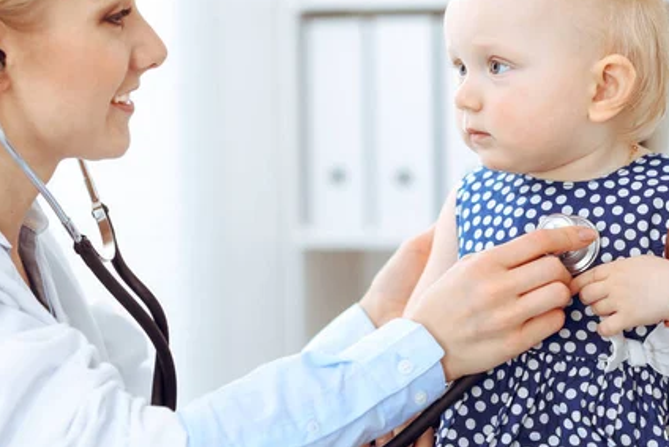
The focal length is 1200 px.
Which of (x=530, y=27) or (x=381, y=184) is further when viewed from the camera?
(x=381, y=184)

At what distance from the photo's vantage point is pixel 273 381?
3.51 feet

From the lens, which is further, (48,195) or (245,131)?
(245,131)

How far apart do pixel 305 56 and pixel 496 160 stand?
1.36m

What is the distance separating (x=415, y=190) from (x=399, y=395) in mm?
1413

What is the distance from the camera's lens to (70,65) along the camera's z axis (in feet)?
3.88

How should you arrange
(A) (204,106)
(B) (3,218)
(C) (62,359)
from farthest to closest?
(A) (204,106) > (B) (3,218) > (C) (62,359)

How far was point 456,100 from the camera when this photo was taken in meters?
1.22

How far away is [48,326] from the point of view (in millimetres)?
1071

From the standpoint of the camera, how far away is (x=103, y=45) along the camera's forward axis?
1.20m

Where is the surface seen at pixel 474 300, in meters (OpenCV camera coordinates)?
(0.13, 0.07, 1.09)

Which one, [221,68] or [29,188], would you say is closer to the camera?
[29,188]

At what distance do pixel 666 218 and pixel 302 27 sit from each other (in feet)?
4.91

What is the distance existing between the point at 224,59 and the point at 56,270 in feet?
3.65

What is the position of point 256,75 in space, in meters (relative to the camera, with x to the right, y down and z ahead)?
(-0.16, -0.31, 2.53)

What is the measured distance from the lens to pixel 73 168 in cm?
194

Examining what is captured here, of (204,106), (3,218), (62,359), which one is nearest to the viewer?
(62,359)

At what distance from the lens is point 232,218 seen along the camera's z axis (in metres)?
2.52

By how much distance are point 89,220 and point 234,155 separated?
1.99 ft

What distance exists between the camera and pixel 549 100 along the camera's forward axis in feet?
3.87

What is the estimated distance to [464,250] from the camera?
1268 mm

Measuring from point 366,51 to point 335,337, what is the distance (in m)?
1.17

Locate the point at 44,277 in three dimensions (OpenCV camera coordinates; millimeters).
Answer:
(-322, 60, 1340)
